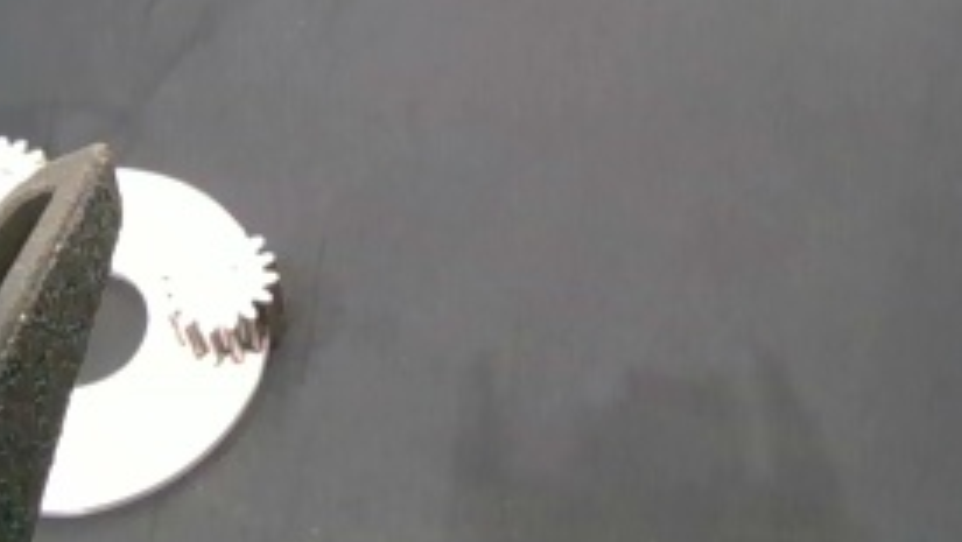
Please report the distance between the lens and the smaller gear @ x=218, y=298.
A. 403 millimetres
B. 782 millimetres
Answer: A. 403 millimetres
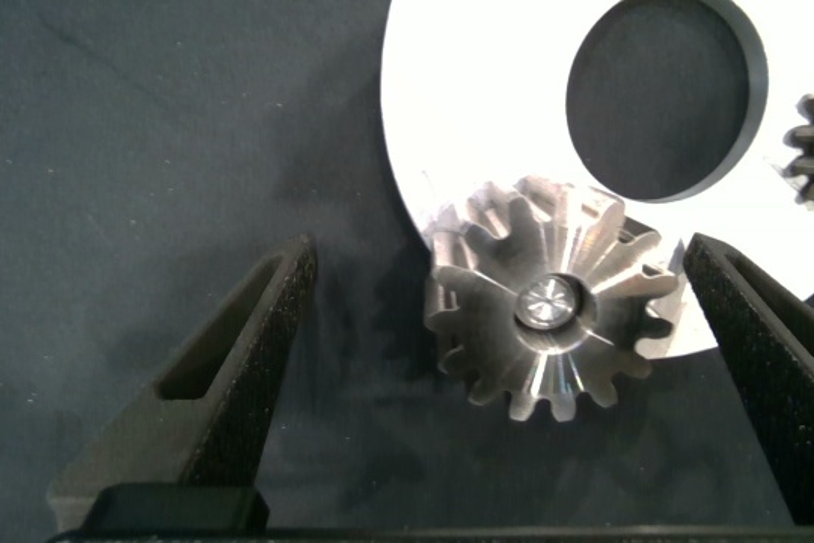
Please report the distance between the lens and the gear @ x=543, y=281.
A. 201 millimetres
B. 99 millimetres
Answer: B. 99 millimetres
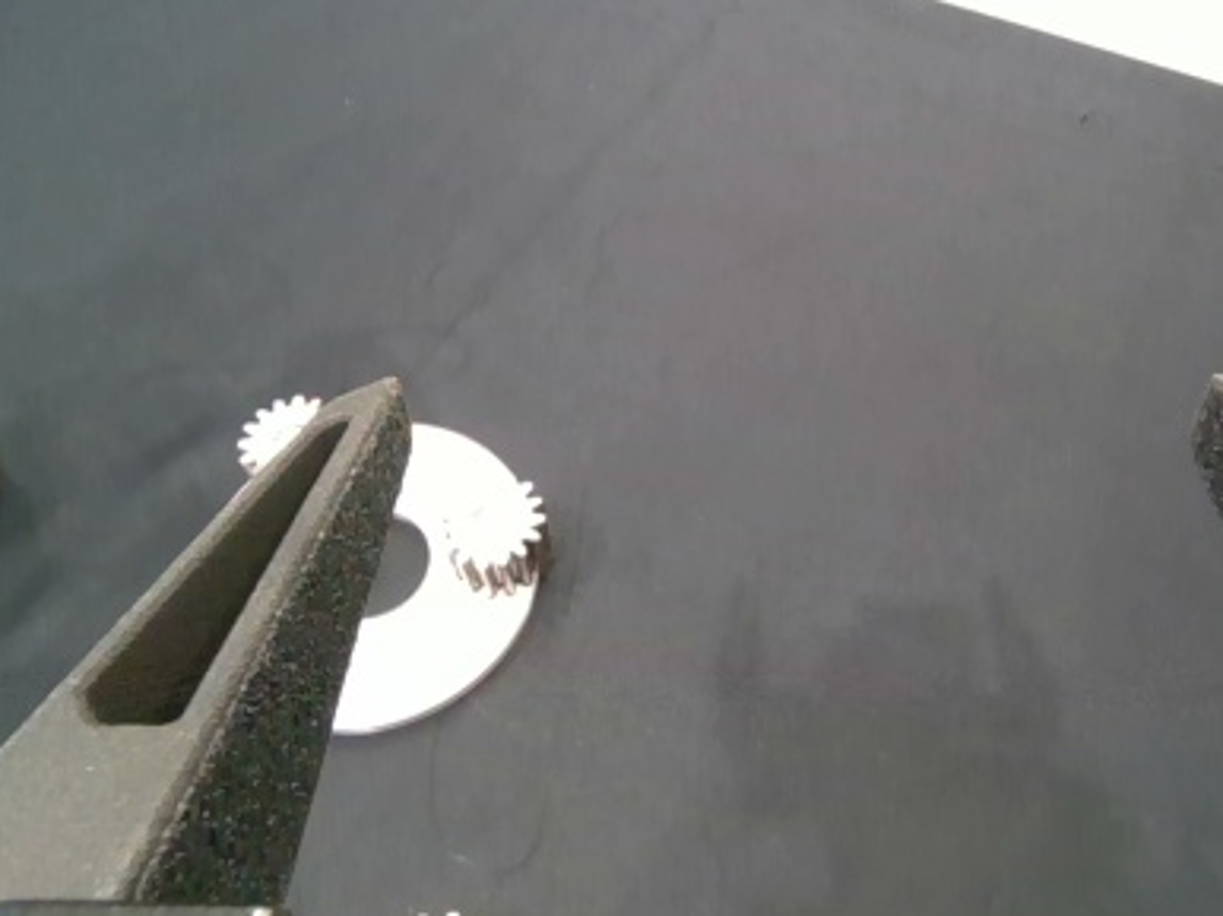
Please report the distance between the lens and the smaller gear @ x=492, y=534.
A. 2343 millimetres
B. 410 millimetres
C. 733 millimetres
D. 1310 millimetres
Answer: B. 410 millimetres
